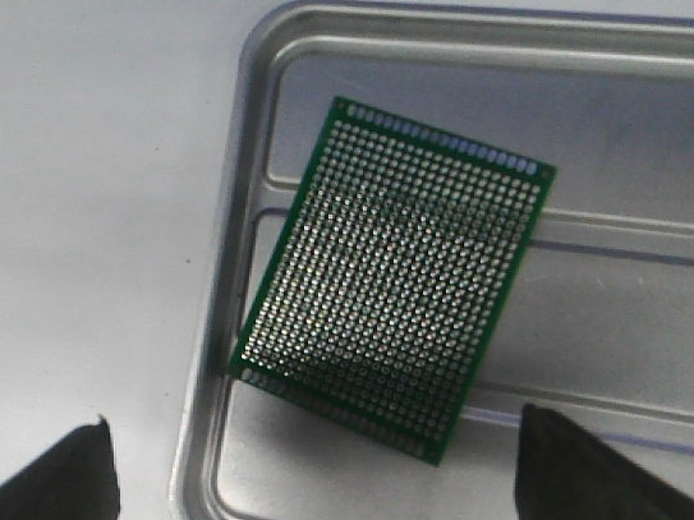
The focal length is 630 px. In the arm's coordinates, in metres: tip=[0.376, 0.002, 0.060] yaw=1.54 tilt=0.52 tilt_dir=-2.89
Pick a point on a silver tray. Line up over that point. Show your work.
Silver tray: at (280, 495)
Spot straight below the gripper: (348, 439)
Offset right in the image ~ -0.018 m
Offset up in the image ~ -0.014 m
Image right, in the arm's axes = (cos(yaw), sin(yaw)) = (cos(1.54), sin(1.54)) = (0.031, 1.000)
Image up, in the arm's axes = (-sin(yaw), cos(yaw)) = (-1.000, 0.031)
Move = offset right * image right + offset up * image up = -0.018 * (0.031, 1.000) + (-0.014) * (-1.000, 0.031) = (0.013, -0.018) m
New position = tip + move = (0.376, 0.002) + (0.013, -0.018) = (0.389, -0.016) m
Length of the move = sqrt(0.013**2 + (-0.018)**2) = 0.022 m
Lined up before the move (within 0.02 m)? 0.022 >= 0.02, so no
